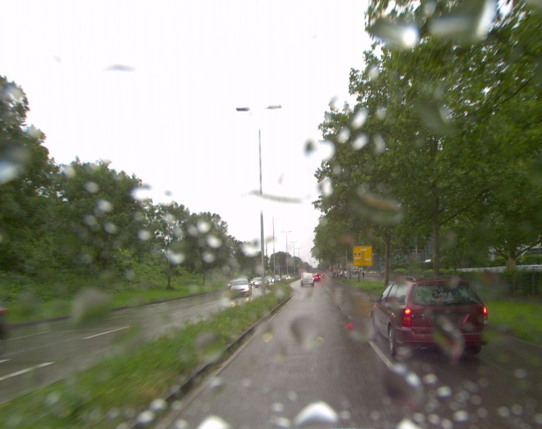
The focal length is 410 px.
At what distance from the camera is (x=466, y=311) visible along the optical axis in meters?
6.16

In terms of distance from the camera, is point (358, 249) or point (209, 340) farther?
point (358, 249)

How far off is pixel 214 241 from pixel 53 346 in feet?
167

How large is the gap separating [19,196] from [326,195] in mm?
21073

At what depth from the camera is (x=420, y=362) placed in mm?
6023

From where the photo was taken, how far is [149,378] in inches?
188

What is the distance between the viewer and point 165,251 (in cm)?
4638

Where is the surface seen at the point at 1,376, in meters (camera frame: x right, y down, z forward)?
(-4.44, 2.68, 6.91)

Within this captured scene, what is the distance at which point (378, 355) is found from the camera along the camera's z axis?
6.89 meters

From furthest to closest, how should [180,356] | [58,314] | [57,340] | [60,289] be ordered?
[60,289], [58,314], [57,340], [180,356]

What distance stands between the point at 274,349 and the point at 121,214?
2583 cm

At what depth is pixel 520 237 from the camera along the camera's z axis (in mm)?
33172

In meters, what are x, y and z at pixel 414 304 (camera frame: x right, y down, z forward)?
(2.35, 1.44, 6.29)

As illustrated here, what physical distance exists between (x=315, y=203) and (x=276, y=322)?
2315 centimetres

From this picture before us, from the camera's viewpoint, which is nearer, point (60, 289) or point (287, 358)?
point (287, 358)

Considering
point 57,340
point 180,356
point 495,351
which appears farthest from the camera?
point 57,340

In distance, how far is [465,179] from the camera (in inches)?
686

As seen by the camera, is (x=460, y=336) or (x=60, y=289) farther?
(x=60, y=289)

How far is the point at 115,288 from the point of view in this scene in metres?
40.6

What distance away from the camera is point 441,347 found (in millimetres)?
6117

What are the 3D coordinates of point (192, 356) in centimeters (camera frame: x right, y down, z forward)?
(-121, 222, 633)

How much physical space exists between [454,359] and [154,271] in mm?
58807

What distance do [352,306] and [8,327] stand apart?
156 feet
